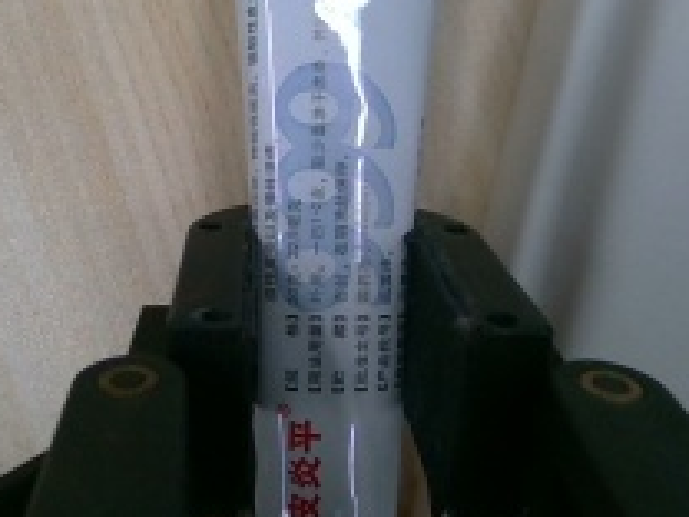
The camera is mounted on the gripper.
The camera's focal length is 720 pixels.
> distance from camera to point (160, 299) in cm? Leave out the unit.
11.4
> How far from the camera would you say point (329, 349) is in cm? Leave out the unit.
9.1
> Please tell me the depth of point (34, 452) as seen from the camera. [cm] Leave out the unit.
11.6
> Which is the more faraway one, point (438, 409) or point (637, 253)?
point (637, 253)
